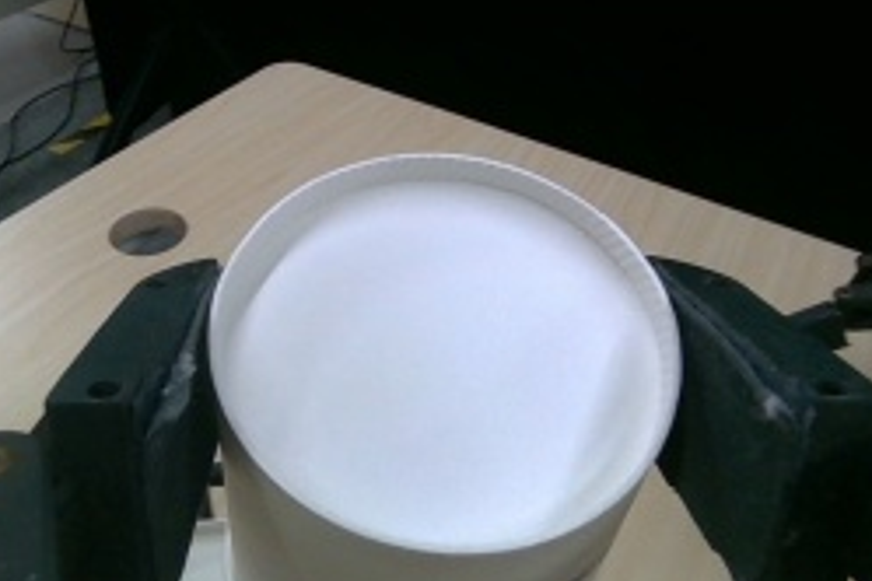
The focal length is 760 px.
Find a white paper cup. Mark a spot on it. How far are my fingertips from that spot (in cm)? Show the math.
Where the fingertips would meet: pixel (422, 316), depth ≈ 11.4 cm
White paper cup: pixel (443, 327), depth ≈ 8.7 cm
Forward = object depth - fingertip depth = 8.7 - 11.4 = -2.7 cm
Right of the fingertips ≈ 0.0 cm
Down from the fingertips ≈ 0.0 cm
Distance = √(forward² + right² + down²) = √((-2.7)² + 0.0² + 0.0²) = 2.7 cm
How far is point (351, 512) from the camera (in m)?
0.076
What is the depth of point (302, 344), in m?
0.086
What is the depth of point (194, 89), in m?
1.604
